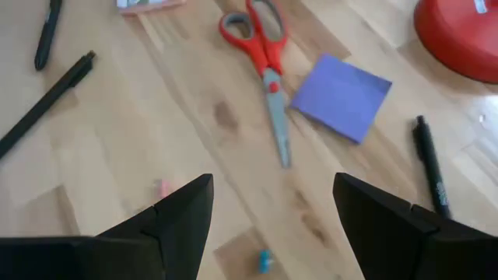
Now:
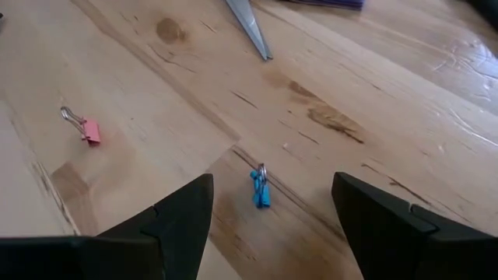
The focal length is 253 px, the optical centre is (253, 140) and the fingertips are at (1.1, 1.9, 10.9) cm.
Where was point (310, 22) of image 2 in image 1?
[321, 144]
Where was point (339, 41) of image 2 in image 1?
[335, 166]
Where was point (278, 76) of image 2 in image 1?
[291, 184]
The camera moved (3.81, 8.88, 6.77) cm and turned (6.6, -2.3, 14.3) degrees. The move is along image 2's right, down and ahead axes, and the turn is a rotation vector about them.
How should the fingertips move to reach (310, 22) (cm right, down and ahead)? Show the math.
In image 1: (321, 144)
Lens distortion: small
With the camera's turn undone = (321, 144) rotated by (-6.6, 2.3, -14.3) degrees = (335, 155)
Parallax in y = 155 - 22 = 133 px
Pixels from centre = 155 - 140 = 15 px
Depth = (focal length * move down - pixels from centre * move ahead) / parallax = (253 * 8.88 - 15 * 6.77) / 133 = (2246.64 - 101.55) / 133 = 2145.09 / 133 = 16.1 cm
Right of the camera = (x - centre x) * depth / focal length = (310 - 253) * 16.1 / 253 = 3.6 cm
Down from the camera = (y - centre y) * depth / focal length = (22 - 140) * 16.1 / 253 = -7.5 cm
From the fingertips = (right, down, depth) - fingertips = (3.6, -7.5, 16.1) - (1.1, 1.9, 10.9) = (2.5, -9.4, 5.2) cm
Between the fingers? no
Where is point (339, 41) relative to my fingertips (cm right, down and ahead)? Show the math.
In image 1: (335, 166)
Lens distortion: small
With the camera's turn undone = (335, 166) rotated by (-6.6, 2.3, -14.3) degrees = (355, 173)
Parallax in y = 173 - 41 = 132 px
Pixels from centre = 173 - 140 = 33 px
Depth = (focal length * move down - pixels from centre * move ahead) / parallax = (253 * 8.88 - 33 * 6.77) / 132 = (2246.64 - 223.41) / 132 = 2023.23 / 132 = 15.3 cm
Right of the camera = (x - centre x) * depth / focal length = (339 - 253) * 15.3 / 253 = 5.2 cm
Down from the camera = (y - centre y) * depth / focal length = (41 - 140) * 15.3 / 253 = -6.0 cm
From the fingertips = (right, down, depth) - fingertips = (5.2, -6.0, 15.3) - (1.1, 1.9, 10.9) = (4.1, -7.9, 4.4) cm
Between the fingers? no
